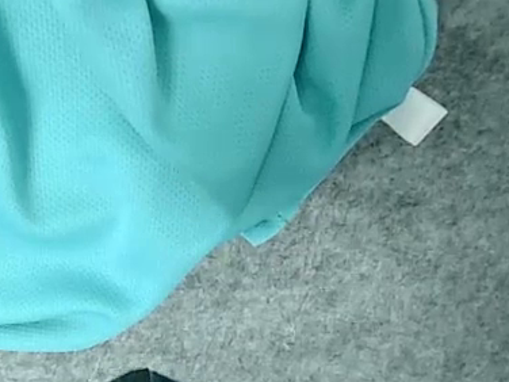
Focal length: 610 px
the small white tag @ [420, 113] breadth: 13 mm.
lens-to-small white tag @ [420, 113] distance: 167 mm.
